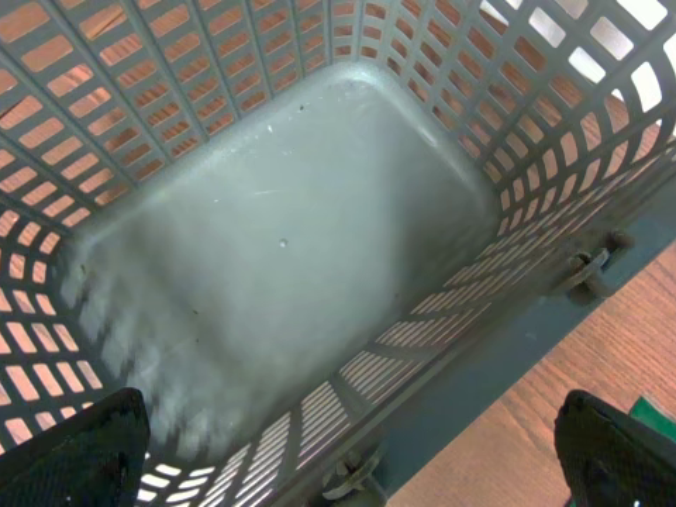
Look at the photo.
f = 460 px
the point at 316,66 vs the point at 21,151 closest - The point at 21,151.
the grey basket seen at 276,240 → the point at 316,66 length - 0.166 metres.
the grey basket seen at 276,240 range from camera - 0.402 metres.
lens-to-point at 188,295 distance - 0.389 metres.
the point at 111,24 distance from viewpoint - 0.279 metres.
